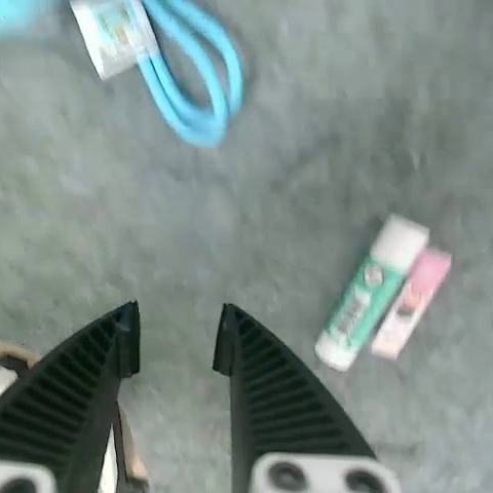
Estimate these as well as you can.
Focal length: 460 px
[INFO] distance camera to the pink eraser: 0.226 m
[INFO] est. length of the glue stick at column 401, row 241: 0.083 m
[INFO] depth reading for the glue stick at column 401, row 241: 0.221 m
